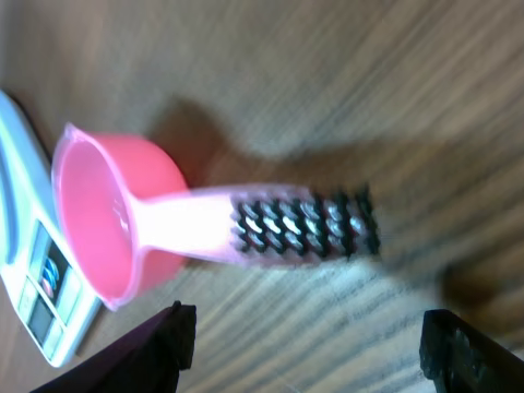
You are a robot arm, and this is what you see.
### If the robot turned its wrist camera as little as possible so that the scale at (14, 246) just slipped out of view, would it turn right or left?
right

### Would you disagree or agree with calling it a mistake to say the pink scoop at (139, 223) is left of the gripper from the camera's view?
disagree

